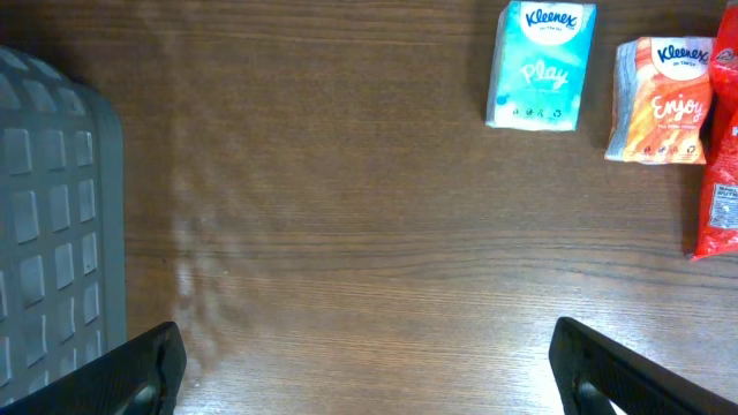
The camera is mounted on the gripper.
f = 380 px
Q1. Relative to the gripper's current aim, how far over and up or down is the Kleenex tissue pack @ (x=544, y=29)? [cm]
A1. 10.7cm to the right, 7.1cm up

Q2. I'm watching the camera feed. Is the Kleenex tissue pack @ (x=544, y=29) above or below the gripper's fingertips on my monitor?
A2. above

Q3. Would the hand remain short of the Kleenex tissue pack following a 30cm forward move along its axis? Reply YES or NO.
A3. NO

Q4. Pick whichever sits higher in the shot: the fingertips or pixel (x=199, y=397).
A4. the fingertips

